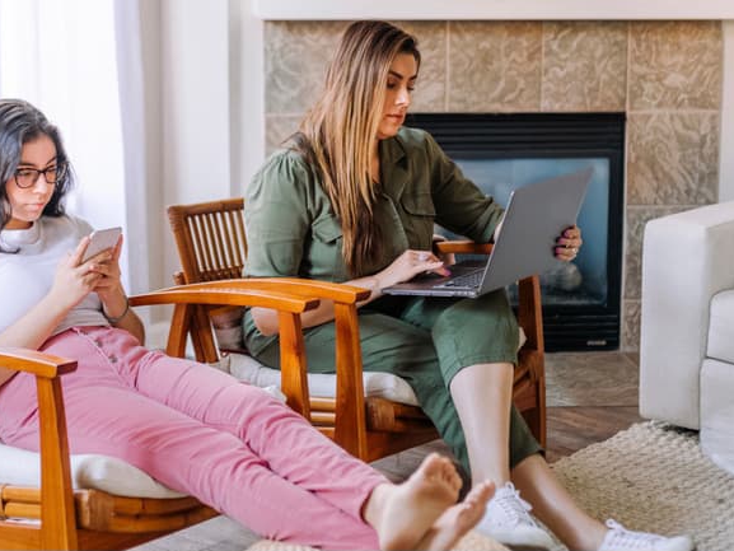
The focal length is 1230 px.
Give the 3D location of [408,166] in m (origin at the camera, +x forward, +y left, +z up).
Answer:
(2.70, -0.09, 0.24)

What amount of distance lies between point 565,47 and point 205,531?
85.0 inches

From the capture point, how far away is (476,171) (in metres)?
4.11

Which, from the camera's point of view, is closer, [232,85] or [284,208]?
[284,208]

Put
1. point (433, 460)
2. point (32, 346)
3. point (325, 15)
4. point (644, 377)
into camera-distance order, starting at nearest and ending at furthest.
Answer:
point (433, 460), point (32, 346), point (644, 377), point (325, 15)

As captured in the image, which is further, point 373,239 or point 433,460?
point 373,239

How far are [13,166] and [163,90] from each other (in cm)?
186

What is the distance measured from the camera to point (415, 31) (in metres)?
3.95

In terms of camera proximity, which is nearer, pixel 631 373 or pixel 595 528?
pixel 595 528

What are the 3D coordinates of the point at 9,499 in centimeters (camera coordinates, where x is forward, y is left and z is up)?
(184, 54, -34)

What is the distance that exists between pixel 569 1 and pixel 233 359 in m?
1.96

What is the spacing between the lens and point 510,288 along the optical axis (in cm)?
420

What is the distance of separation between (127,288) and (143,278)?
0.34 feet

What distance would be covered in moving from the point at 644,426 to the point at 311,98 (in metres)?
1.50

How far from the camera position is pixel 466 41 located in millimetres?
3963

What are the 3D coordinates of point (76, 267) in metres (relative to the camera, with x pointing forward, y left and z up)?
(2.07, 0.49, 0.01)

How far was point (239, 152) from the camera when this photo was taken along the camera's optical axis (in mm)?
4006

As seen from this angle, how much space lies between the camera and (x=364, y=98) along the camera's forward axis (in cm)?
249

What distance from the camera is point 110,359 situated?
219 centimetres

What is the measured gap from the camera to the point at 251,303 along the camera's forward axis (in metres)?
2.27

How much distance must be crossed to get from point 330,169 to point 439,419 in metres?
0.56

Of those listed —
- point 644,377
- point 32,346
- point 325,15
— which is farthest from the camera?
point 325,15

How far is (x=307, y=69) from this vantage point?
3.93 m
